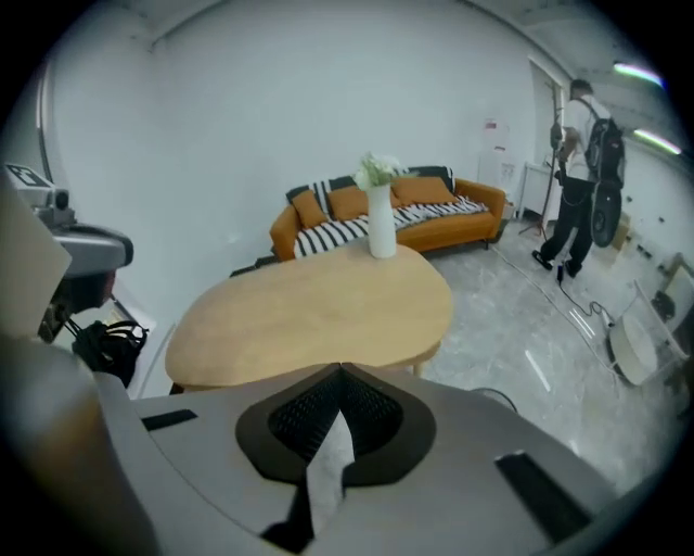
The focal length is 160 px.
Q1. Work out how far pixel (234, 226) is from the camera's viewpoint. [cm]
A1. 133.9 cm

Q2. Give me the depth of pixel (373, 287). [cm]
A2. 45.2 cm

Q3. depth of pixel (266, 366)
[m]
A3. 0.324 m

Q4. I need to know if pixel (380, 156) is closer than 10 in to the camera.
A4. No

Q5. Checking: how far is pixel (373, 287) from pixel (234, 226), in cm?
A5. 152.7 cm

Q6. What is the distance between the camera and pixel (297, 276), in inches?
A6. 22.3 in

